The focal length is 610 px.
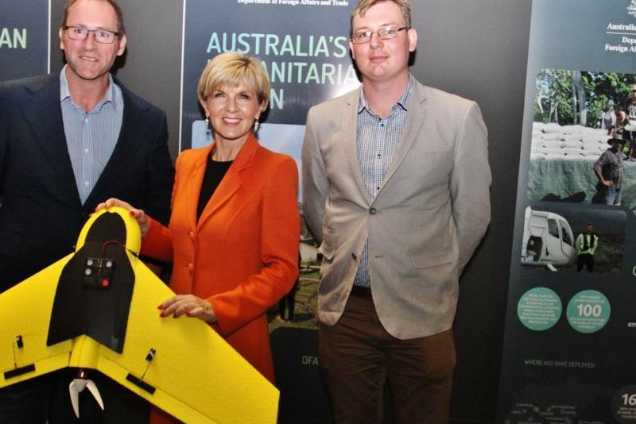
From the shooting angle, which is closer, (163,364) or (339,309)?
(163,364)

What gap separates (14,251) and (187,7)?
4.98 ft

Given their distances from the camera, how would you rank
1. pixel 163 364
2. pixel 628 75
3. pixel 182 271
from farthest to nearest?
1. pixel 628 75
2. pixel 182 271
3. pixel 163 364

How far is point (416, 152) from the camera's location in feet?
7.39

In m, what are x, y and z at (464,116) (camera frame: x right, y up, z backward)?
(0.54, 0.35, -2.28)

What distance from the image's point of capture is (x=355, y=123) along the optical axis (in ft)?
7.62

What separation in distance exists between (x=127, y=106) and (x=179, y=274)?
2.43 feet

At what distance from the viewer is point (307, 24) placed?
10.1ft

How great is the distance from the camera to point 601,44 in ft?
9.31

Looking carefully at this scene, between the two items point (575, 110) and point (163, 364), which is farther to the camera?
point (575, 110)

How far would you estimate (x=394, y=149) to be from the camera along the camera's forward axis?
90.0 inches

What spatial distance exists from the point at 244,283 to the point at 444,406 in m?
0.93

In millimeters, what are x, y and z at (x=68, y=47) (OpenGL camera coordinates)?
(-944, 625, -2294)

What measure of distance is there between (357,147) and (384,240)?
366mm

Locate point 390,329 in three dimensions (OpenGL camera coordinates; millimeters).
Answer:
(267, -431, -2268)

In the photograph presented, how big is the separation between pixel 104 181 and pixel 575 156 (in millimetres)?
2094

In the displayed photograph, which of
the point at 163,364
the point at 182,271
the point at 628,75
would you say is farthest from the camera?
the point at 628,75

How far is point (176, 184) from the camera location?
230 cm

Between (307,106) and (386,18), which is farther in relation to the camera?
(307,106)

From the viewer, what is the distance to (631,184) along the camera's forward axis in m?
2.90

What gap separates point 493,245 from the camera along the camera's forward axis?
10.4 feet

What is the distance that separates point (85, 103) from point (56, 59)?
40.0 inches

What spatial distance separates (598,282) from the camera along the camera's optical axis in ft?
9.70
